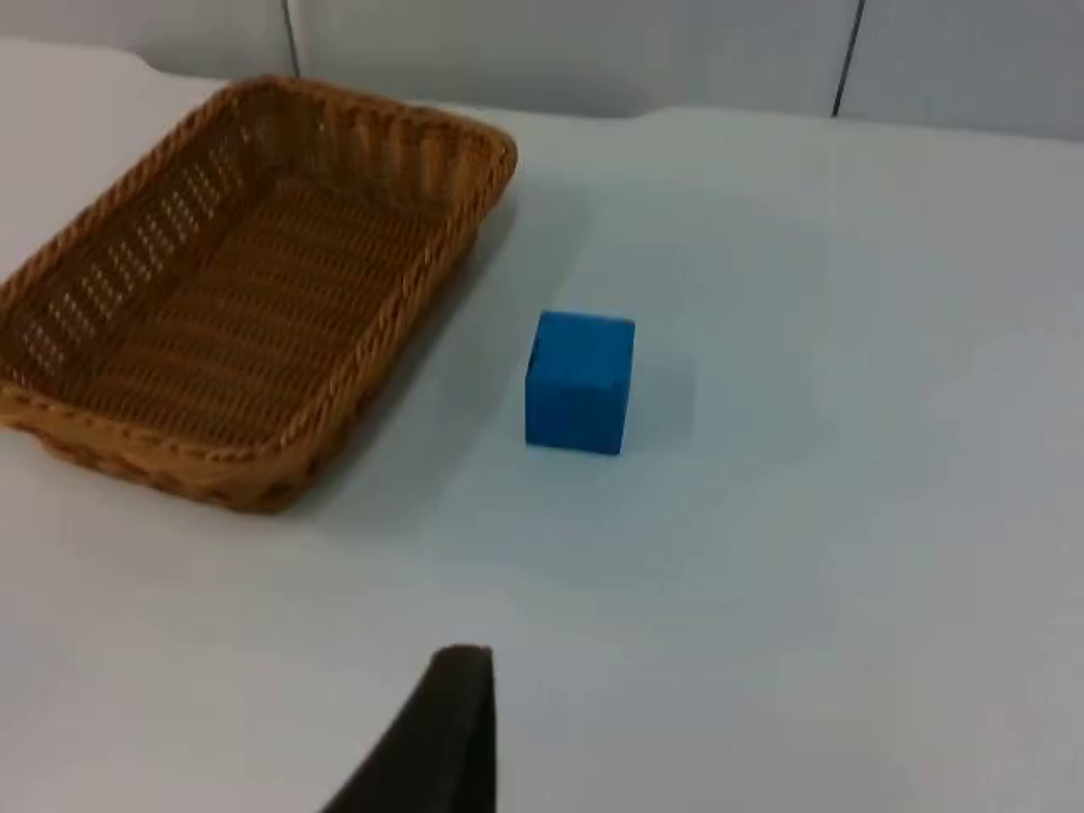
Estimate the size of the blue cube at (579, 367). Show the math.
Physical size ≈ 6.8 cm
Edges: (569, 449), (586, 316)
Apparent size = √((586 − 569)² + (449 − 316)²) = 134 px
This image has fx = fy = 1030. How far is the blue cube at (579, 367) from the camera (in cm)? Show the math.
Distance from the camera = focal length × physical size ÷ apparent size = 1030 × 6.8 ÷ 134 = 52.3 cm
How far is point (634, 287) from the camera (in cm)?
61.5
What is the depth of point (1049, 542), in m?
0.49
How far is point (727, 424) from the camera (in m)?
0.54
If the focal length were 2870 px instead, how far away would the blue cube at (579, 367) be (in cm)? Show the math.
Distance from the camera = focal length × physical size ÷ apparent size = 2870 × 6.8 ÷ 134 = 145.6 cm
